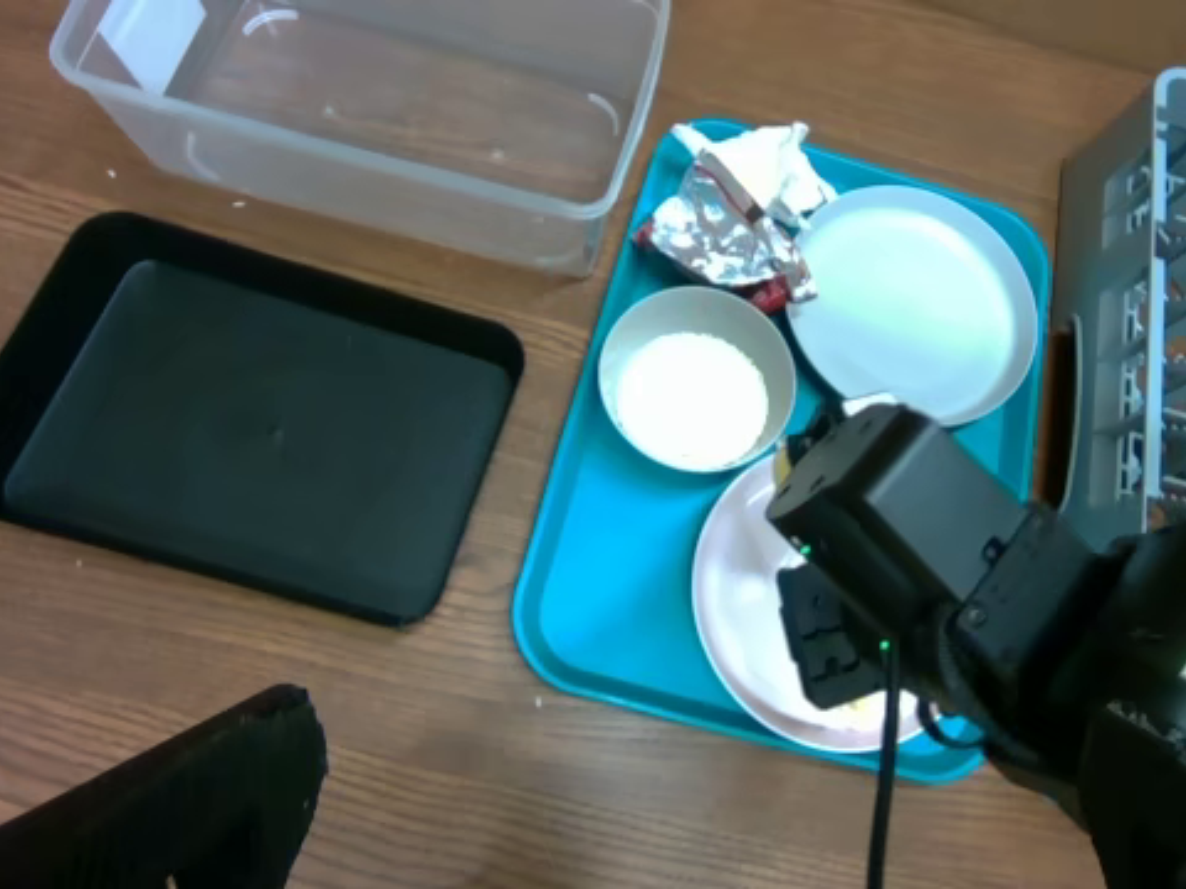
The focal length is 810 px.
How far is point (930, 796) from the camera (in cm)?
48.1
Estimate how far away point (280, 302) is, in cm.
50.5
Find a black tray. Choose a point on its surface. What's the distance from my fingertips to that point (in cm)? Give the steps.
Where the fingertips would meet: pixel (695, 730), depth ≈ 9.5 cm
Black tray: pixel (233, 418), depth ≈ 47.9 cm
Ahead = object depth - fingertip depth = 47.9 - 9.5 = 38.4 cm
Right of the fingertips ≈ -28.2 cm
Down from the fingertips ≈ -5.1 cm
Straight-line distance = √(ahead² + right² + down²) = √(38.4² + (-28.2)² + (-5.1)²) = 47.9 cm
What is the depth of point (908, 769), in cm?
47.1
